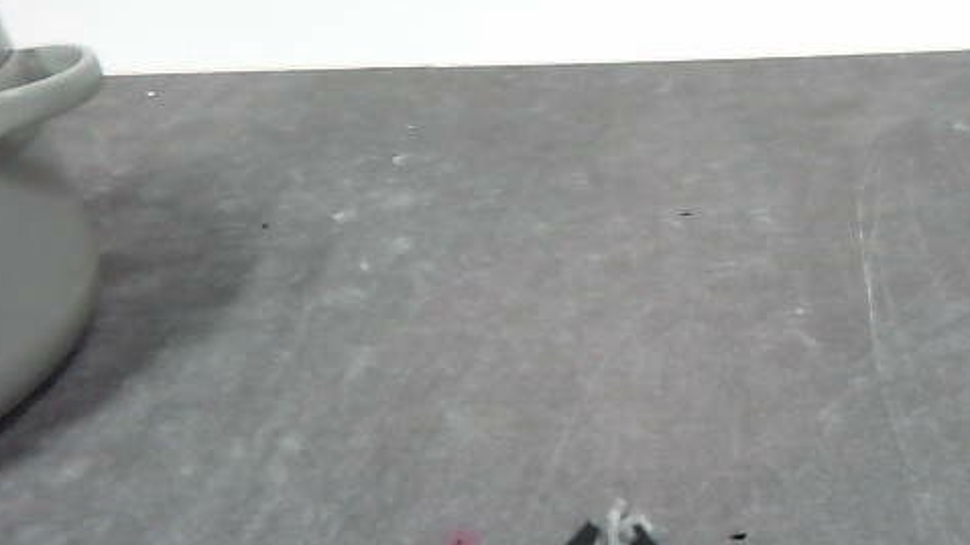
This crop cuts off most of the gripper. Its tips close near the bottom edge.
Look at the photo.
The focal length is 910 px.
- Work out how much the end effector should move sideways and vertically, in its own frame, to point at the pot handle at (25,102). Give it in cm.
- left 19.1 cm, up 4.4 cm
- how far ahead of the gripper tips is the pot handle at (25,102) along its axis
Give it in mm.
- 193 mm
